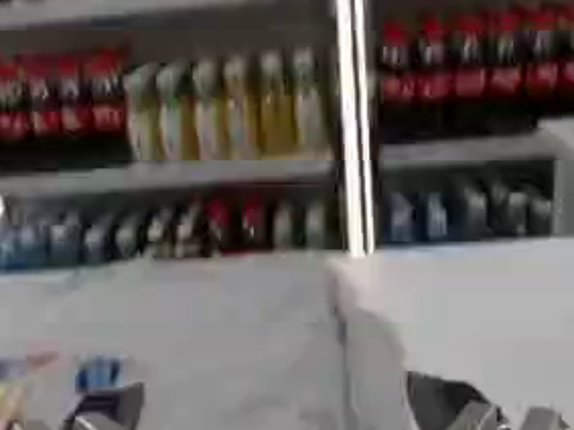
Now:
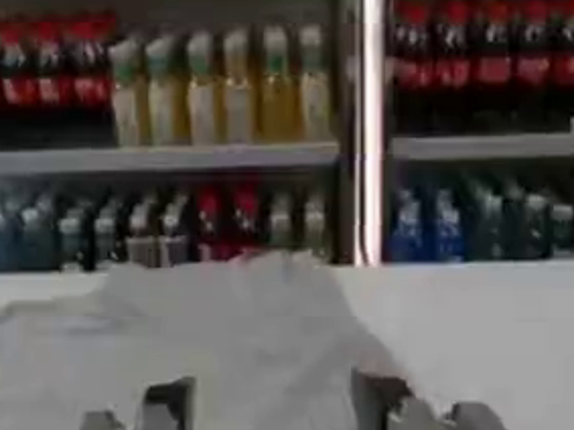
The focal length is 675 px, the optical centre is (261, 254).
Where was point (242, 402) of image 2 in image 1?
[213, 352]
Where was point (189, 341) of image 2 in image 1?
[178, 314]
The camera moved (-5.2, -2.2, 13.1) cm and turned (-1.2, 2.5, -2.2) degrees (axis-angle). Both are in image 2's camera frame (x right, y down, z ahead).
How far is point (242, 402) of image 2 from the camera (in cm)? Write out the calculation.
Match in image 1: (213, 352)
Lens distortion: small
Corrected for the turn = (213, 352) rotated by (1.2, -2.5, 2.2) degrees = (180, 336)
Disparity in y = 336 − 402 = -66 px
Pixels from centre = 336 − 254 = 82 px
Depth = (focal length × move down − pixels from centre × move ahead) / disparity = (675 × (-2.2) − 82 × 13.1) / (-66) = (-1485 − 1074.2) / (-66) = -2559.2 / (-66) = 38.8 cm
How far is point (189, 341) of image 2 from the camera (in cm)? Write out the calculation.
Match in image 1: (178, 314)
Lens distortion: small
Corrected for the turn = (178, 314) rotated by (1.2, -2.5, 2.2) degrees = (146, 296)
Disparity in y = 296 − 341 = -45 px
Pixels from centre = 296 − 254 = 42 px
Depth = (focal length × move down − pixels from centre × move ahead) / disparity = (675 × (-2.2) − 42 × 13.1) / (-45) = (-1485 − 550.2) / (-45) = -2035.2 / (-45) = 45.2 cm
